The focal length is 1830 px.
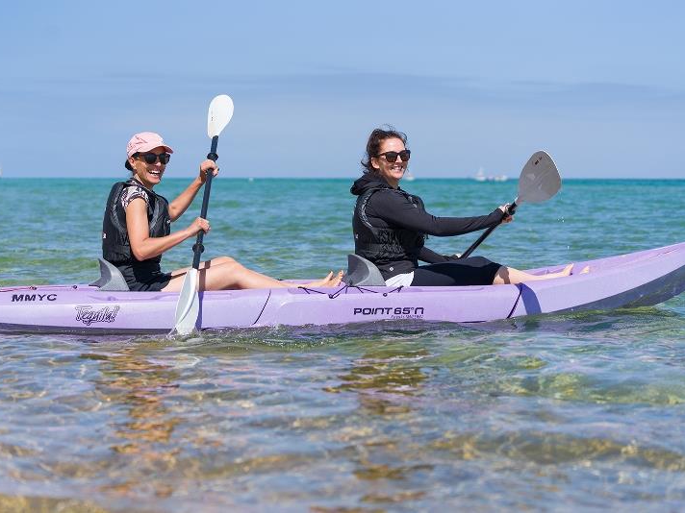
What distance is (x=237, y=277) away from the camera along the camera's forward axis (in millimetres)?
13767

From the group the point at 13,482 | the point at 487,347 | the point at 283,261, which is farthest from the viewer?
the point at 283,261

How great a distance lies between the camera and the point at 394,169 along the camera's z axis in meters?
13.1

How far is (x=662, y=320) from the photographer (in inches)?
579

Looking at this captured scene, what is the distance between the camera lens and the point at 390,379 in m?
10.5

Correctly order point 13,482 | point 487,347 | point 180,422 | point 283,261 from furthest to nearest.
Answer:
1. point 283,261
2. point 487,347
3. point 180,422
4. point 13,482

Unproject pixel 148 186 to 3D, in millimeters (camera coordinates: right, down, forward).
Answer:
(-1375, -495, 12973)

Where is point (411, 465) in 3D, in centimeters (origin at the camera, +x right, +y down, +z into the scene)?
(29, 87, 759)

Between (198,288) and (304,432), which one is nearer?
(304,432)

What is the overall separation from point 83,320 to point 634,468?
20.8 feet

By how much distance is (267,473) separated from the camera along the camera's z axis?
7431 mm

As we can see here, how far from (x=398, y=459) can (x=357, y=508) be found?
1.06 meters

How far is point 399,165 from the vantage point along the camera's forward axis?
1314 centimetres

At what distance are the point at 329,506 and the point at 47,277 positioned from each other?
50.1 feet

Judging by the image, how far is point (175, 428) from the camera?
28.1 ft

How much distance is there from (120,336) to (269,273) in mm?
9872

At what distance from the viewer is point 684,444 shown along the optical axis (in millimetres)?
8084

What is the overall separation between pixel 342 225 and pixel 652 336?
28.7 metres

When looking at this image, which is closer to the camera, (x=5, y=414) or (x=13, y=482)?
(x=13, y=482)

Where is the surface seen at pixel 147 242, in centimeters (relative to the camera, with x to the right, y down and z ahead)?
(-133, -9, 1244)

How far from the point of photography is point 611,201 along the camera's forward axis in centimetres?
7898

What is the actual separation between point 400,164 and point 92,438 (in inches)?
209
